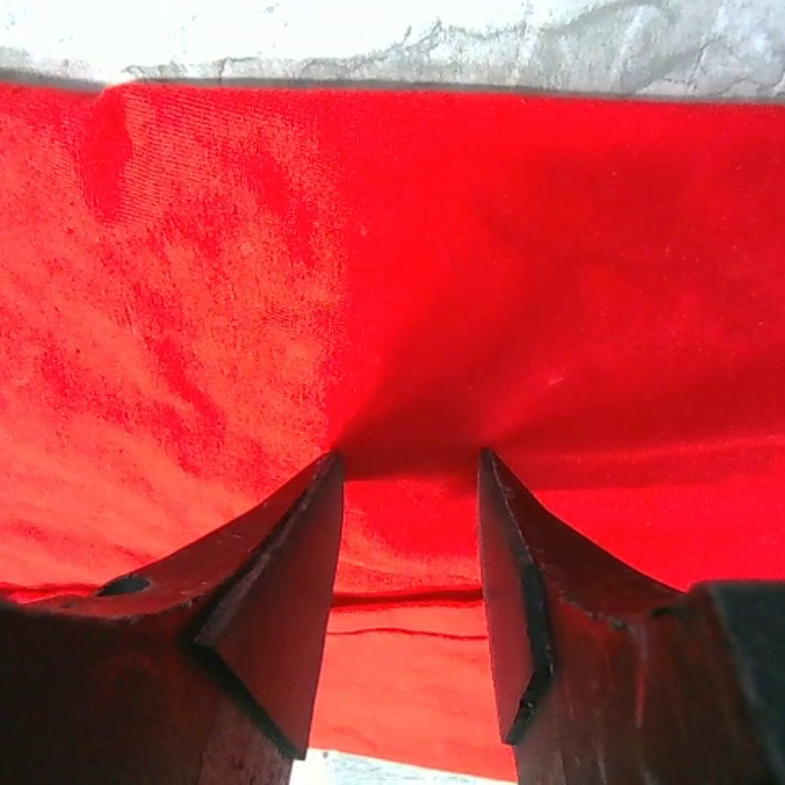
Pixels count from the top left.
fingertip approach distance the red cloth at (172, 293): 1.3 cm
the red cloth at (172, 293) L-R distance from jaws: Left by 4.5 cm
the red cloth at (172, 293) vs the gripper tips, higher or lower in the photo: Higher
